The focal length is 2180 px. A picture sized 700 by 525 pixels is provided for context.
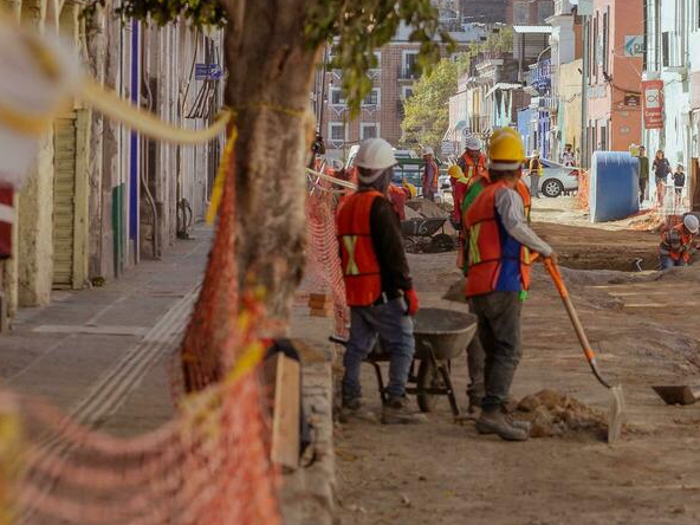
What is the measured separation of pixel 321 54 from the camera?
12056 millimetres

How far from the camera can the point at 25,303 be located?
19.7 meters

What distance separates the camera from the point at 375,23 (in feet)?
37.7

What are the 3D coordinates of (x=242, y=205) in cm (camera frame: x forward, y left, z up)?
(1117, 54, 29)

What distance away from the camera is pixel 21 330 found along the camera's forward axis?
17508mm

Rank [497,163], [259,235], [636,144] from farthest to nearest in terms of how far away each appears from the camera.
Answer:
1. [636,144]
2. [497,163]
3. [259,235]

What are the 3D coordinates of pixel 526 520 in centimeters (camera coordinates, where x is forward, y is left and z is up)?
(999, -81, -119)

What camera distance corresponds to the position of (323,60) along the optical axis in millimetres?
12777

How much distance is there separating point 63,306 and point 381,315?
310 inches

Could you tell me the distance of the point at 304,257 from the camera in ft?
37.2

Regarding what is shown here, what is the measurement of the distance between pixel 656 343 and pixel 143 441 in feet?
49.9

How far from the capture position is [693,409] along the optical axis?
1410 centimetres

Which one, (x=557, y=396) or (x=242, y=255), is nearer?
(x=242, y=255)

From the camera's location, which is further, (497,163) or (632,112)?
(632,112)

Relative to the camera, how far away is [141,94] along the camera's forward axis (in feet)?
95.0

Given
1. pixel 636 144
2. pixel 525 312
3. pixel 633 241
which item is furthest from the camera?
pixel 636 144

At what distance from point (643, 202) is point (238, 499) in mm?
53335

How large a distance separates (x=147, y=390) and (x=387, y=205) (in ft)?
6.25

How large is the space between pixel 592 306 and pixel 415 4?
539 inches

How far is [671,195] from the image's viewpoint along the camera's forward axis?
56.3 m

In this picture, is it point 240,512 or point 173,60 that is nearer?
point 240,512

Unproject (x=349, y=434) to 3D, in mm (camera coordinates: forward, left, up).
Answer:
(12777, 2, -1006)

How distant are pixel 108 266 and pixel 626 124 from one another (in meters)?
53.4
